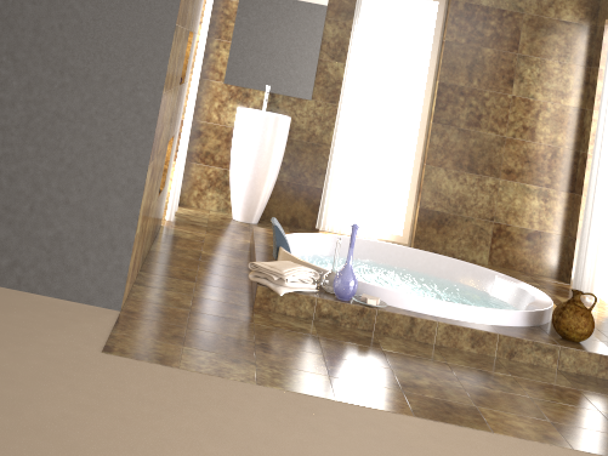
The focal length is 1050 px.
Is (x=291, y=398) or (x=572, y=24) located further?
(x=572, y=24)

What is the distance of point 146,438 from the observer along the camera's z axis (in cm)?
397

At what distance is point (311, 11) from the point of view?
29.7ft

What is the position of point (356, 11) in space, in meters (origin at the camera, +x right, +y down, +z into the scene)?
(0.47, -1.81, 9.06)

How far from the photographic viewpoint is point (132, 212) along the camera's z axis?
5.42 meters

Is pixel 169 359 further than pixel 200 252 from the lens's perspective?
No

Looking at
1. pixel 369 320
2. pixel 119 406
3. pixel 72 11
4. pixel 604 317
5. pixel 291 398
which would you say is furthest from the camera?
pixel 604 317

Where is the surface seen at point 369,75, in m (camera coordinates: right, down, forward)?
(0.58, -1.27, 9.15)

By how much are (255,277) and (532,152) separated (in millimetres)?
3943

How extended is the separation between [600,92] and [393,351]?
4170mm

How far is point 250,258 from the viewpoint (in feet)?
24.7

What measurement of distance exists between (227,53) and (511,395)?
14.6ft

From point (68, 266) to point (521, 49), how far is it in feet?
16.9

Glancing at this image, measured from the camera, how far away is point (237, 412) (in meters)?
4.43

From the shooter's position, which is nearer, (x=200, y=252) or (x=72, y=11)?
(x=72, y=11)

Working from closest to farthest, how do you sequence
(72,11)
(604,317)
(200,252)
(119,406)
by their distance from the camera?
(119,406) → (72,11) → (200,252) → (604,317)

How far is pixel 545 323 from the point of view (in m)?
6.81

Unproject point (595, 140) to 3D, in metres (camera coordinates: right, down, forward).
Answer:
(2.35, -0.72, 8.88)

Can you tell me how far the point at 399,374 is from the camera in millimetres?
5495

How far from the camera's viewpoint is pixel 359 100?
362 inches

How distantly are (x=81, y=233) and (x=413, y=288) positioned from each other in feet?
8.56

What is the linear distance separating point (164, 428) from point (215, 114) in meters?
5.33

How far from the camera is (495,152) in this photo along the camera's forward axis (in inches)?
368
